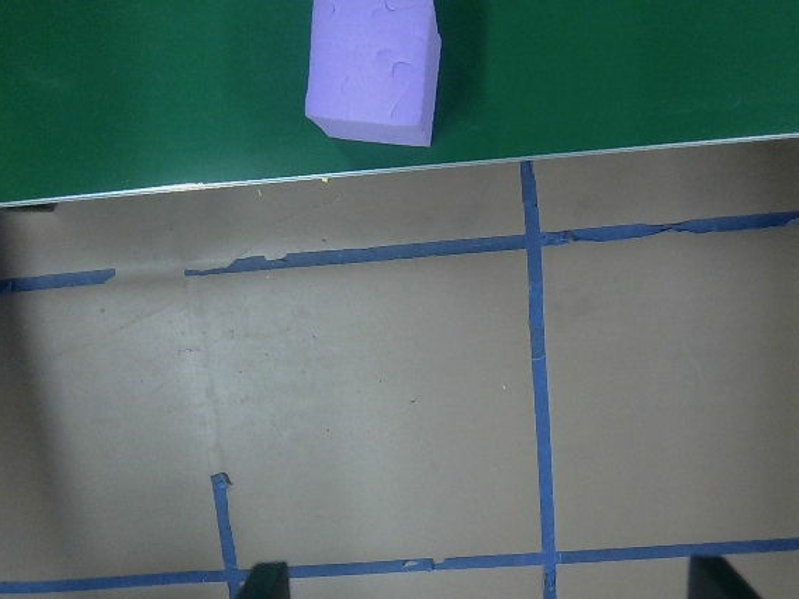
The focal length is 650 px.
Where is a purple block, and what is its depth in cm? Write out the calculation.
Location: (374, 48)
Endpoints: (310, 63), (436, 74)
Apparent size = sqrt((436 - 310)^2 + (74 - 63)^2) = 126 px
Real size: about 6.3 cm
Depth = focal length * real size / apparent size = 650 * 6.3 / 126 = 32.5 cm
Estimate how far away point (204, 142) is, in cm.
37.8
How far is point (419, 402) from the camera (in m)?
0.483
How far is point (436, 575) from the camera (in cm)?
50.5
